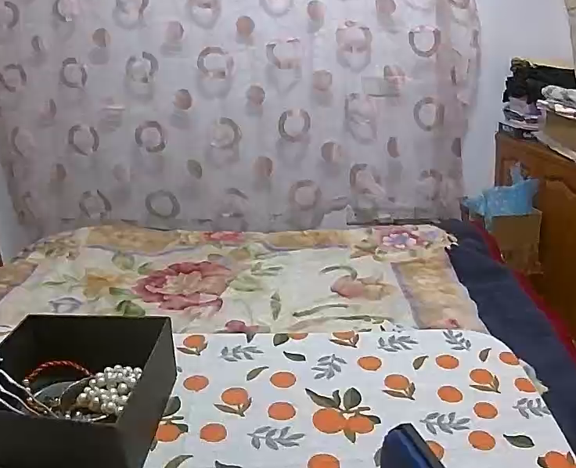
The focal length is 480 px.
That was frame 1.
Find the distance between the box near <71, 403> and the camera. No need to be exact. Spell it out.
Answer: thirty-two centimetres
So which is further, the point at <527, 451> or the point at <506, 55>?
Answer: the point at <506, 55>
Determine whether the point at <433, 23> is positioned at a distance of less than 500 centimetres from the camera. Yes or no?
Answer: yes
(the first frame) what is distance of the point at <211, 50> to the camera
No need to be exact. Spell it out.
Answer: two hundred two centimetres
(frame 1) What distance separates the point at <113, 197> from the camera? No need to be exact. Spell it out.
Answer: two hundred nineteen centimetres
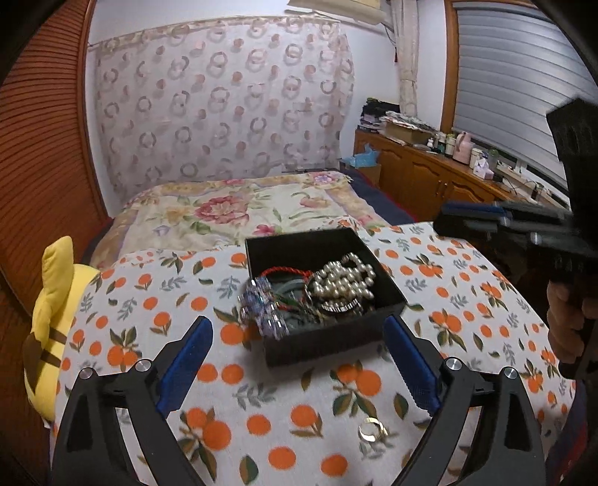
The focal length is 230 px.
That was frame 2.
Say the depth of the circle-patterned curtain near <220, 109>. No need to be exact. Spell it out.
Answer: one hundred fifty-five centimetres
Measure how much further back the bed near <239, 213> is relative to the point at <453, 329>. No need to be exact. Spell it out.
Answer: seventy-eight centimetres
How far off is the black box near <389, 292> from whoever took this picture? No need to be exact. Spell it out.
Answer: twenty-one centimetres
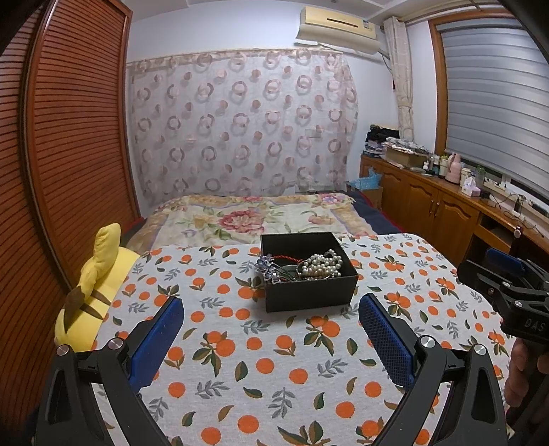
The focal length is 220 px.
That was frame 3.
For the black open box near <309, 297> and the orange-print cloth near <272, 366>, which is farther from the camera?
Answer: the black open box
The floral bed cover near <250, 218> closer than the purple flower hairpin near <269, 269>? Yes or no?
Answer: no
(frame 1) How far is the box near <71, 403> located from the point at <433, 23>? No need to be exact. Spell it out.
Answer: two hundred sixteen centimetres
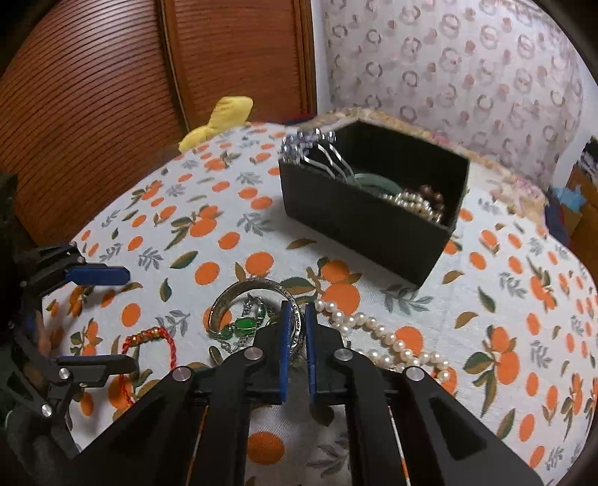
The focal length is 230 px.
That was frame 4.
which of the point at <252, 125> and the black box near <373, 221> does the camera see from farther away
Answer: the point at <252, 125>
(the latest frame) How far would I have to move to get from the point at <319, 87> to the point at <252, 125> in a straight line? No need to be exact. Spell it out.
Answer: one hundred ninety-six centimetres
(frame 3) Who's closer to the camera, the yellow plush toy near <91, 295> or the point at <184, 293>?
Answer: the point at <184, 293>
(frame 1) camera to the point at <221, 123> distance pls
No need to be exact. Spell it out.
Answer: two hundred twelve centimetres
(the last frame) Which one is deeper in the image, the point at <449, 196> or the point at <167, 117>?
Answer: the point at <167, 117>
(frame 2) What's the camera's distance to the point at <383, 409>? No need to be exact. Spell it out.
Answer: sixteen centimetres
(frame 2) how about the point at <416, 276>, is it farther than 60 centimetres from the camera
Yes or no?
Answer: no
